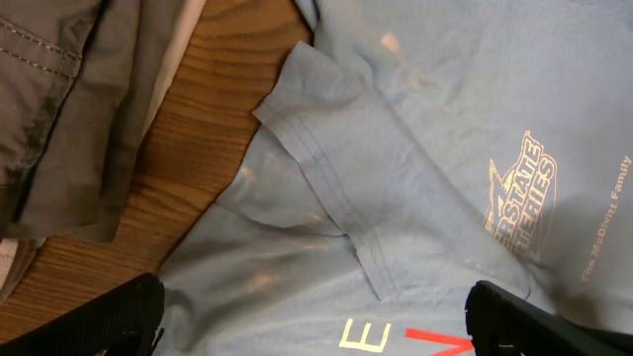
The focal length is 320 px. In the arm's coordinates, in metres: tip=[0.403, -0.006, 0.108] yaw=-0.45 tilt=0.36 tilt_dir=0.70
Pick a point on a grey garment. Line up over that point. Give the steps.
Grey garment: pixel (73, 192)
Spot straight below the gripper: (289, 208)
Error right in the picture ≈ -0.093 m
Error up in the picture ≈ 0.022 m
Picture right, in the arm's axes = (cos(yaw), sin(yaw)) = (cos(-0.45), sin(-0.45)) = (0.900, -0.435)
Picture up, in the arm's axes = (-sin(yaw), cos(yaw)) = (0.435, 0.900)
Move = error right × picture right + error up × picture up = -0.093 × (0.900, -0.435) + 0.022 × (0.435, 0.900) = (-0.074, 0.060) m
Goal = tip + move = (0.403, -0.006) + (-0.074, 0.060) = (0.329, 0.054) m
Length of the move = √((-0.074)² + 0.060²) = 0.095 m
Already lined up (within 0.02 m)? 0.095 ≥ 0.02, so no
